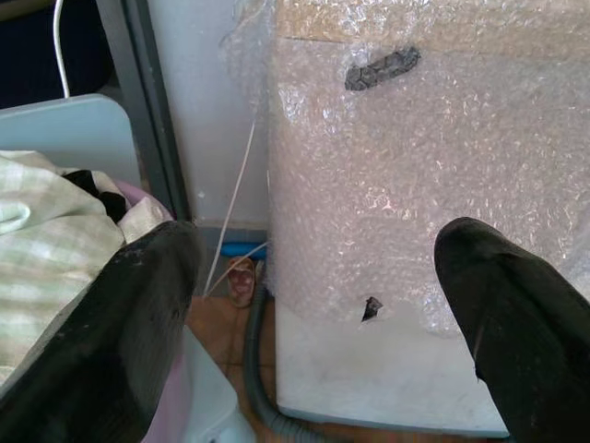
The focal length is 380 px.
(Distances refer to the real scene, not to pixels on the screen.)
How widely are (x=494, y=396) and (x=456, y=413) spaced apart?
0.74 meters

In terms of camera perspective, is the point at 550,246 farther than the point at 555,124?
Yes

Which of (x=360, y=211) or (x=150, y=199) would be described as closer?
(x=360, y=211)

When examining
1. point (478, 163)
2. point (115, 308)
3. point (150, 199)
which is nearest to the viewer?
point (115, 308)

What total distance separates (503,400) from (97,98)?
55.4cm

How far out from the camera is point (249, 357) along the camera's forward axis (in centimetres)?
89.9

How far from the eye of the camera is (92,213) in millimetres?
348

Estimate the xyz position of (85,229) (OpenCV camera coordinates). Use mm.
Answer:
(-190, 5, 330)

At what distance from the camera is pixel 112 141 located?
1.691ft

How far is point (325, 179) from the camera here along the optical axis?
0.32 metres

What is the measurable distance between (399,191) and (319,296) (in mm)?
150

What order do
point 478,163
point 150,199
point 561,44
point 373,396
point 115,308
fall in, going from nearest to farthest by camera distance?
point 115,308
point 561,44
point 478,163
point 150,199
point 373,396

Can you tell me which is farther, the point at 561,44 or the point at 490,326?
the point at 561,44

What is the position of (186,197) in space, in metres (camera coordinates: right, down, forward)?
(-0.316, -0.071, 1.058)

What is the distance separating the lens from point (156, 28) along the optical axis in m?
0.81

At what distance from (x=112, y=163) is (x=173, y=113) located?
1.440 feet

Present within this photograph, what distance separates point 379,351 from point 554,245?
0.31 metres

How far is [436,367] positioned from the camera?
56.9 centimetres

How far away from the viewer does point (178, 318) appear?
0.284ft

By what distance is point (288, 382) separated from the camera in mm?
699

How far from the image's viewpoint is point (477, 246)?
8.3cm

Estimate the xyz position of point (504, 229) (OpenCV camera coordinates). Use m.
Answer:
(0.175, 0.005, 0.313)

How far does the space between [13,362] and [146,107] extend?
0.74 m
